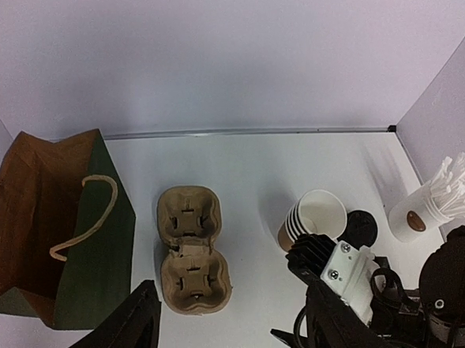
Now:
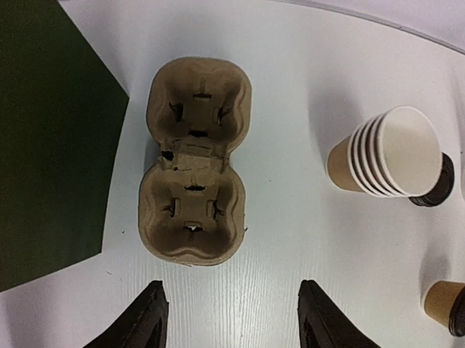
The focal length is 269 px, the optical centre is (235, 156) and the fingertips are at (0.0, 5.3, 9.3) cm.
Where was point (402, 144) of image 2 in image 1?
[317, 215]
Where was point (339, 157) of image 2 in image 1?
[283, 233]
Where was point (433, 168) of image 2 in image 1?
[341, 224]
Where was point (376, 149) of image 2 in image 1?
[300, 222]
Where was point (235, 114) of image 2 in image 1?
[212, 218]
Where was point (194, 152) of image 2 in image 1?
[191, 243]
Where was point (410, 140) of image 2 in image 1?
[325, 211]
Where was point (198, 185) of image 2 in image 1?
[195, 266]
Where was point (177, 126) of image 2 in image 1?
[175, 231]
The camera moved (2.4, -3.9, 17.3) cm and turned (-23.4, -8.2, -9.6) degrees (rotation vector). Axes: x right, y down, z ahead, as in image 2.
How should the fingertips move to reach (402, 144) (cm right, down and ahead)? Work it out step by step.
Match in image 1: (317, 215)
Lens distortion: too large to triangulate
Estimated depth: about 26.8 cm
Right of the camera: about 19.2 cm
Down from the camera: about -1.3 cm
From the fingertips = (right, down, depth) - fingertips = (19.2, -1.3, 26.8) - (0.0, 5.3, 9.3) = (19.2, -6.6, 17.5) cm
Between the fingers? no
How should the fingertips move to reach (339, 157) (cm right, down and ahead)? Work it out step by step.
Match in image 1: (283, 233)
Lens distortion: too large to triangulate
Estimated depth: about 29.7 cm
Right of the camera: about 12.2 cm
Down from the camera: about 0.1 cm
From the fingertips = (right, down, depth) - fingertips = (12.2, 0.1, 29.7) - (0.0, 5.3, 9.3) = (12.2, -5.2, 20.4) cm
Between the fingers? no
